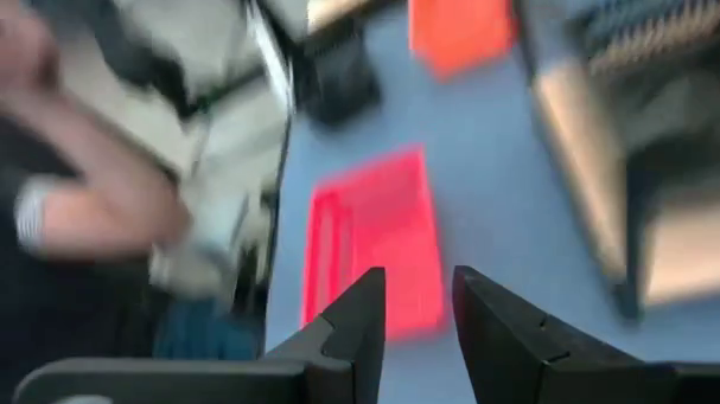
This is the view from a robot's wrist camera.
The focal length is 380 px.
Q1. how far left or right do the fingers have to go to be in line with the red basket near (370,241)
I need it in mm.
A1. left by 21

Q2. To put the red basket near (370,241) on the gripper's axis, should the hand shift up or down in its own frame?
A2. down

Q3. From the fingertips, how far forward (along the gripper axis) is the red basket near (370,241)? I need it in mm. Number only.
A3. 238

